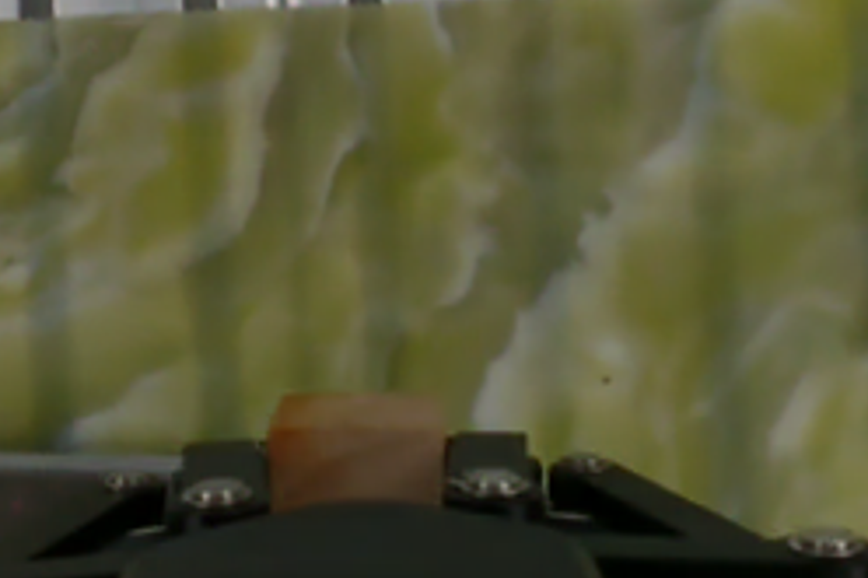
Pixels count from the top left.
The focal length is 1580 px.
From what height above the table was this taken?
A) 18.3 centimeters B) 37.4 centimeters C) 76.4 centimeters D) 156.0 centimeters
B
